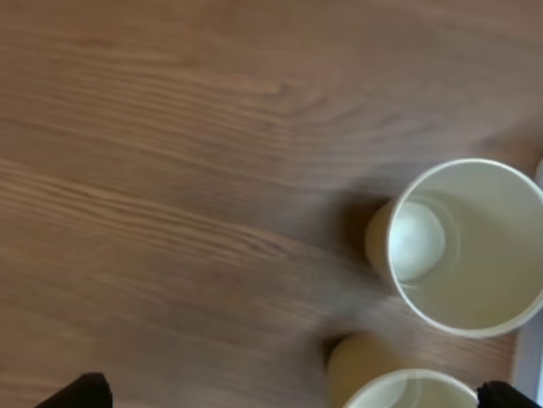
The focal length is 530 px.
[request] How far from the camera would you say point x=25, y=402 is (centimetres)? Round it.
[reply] around 44 cm
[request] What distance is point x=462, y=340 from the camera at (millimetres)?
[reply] around 426 mm
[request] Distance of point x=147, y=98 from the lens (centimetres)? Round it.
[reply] around 45 cm
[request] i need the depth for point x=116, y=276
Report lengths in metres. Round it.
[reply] around 0.44 m
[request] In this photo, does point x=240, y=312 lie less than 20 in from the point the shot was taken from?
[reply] yes
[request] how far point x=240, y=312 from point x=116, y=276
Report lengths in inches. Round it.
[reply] around 4 in
